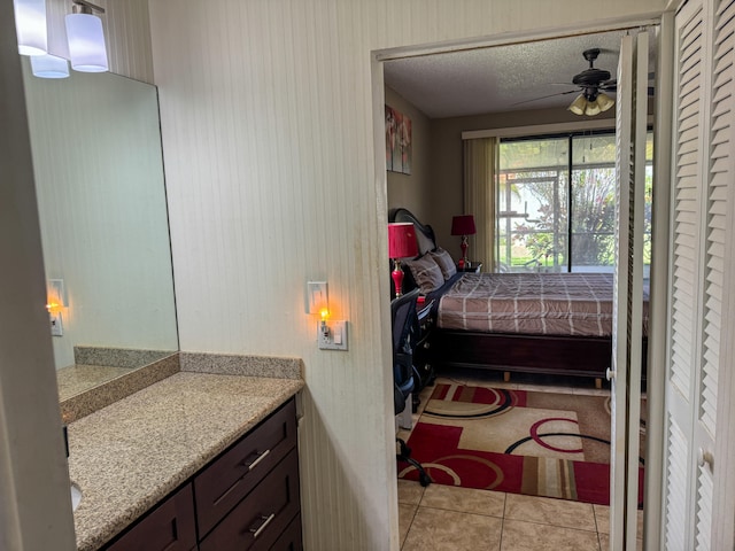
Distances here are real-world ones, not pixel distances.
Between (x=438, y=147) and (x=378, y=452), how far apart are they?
5420mm

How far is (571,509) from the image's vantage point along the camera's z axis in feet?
8.03

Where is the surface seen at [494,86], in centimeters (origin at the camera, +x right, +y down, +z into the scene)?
(126, -187, 497)

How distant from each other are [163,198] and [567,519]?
2.31 metres

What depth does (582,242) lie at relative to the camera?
628cm

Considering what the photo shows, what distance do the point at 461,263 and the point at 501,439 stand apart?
3.35 m

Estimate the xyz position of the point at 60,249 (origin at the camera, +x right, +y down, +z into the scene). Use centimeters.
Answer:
(-102, -9, 166)

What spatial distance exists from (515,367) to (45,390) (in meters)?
4.01

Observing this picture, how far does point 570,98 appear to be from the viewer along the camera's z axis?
5648mm

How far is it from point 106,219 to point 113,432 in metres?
0.78

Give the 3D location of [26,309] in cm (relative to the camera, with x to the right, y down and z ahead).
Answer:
(-29, 3, 43)

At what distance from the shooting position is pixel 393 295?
398 centimetres

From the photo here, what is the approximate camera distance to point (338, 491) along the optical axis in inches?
77.5

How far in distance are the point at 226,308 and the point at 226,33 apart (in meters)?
1.03

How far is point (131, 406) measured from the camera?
172cm

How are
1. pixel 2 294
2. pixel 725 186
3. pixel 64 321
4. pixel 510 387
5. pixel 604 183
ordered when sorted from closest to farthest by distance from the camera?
pixel 2 294, pixel 725 186, pixel 64 321, pixel 510 387, pixel 604 183

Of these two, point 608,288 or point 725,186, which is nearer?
point 725,186

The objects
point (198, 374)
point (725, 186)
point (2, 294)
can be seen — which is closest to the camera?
point (2, 294)

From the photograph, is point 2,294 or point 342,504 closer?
point 2,294

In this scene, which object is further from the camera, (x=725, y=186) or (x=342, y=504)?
(x=342, y=504)

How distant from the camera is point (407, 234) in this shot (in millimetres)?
3594

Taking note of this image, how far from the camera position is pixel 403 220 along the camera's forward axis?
496cm

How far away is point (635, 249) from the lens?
1615 millimetres
